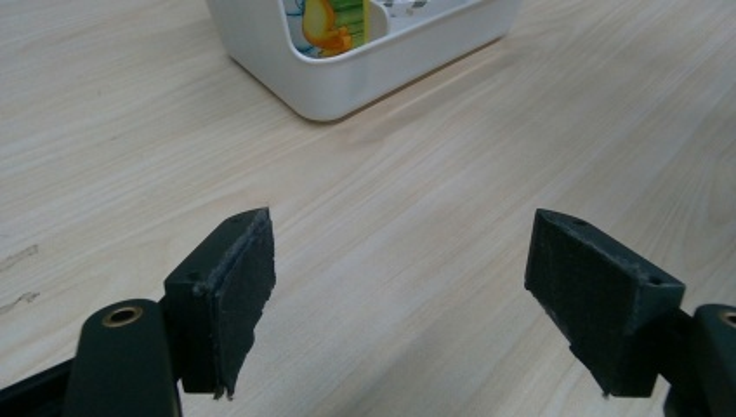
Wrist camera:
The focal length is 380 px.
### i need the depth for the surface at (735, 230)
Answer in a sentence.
It's roughly 20.6cm from the lens.

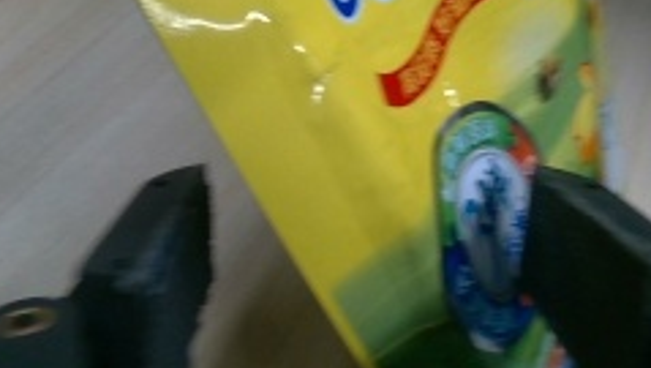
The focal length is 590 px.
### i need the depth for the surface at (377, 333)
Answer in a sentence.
It's roughly 9.8cm from the lens.

